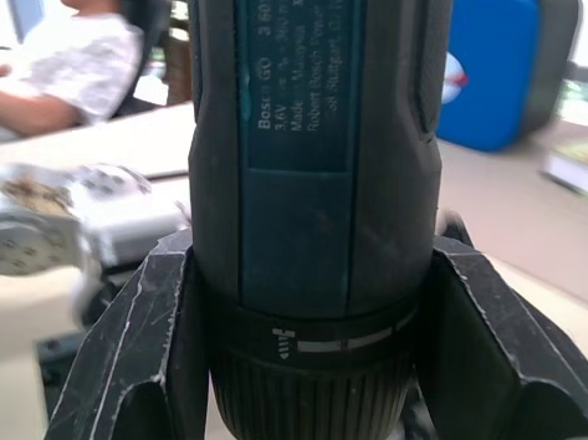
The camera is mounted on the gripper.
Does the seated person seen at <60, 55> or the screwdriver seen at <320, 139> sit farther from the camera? the seated person
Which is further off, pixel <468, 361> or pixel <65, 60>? pixel <65, 60>
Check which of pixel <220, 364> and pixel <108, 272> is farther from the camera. pixel <108, 272>
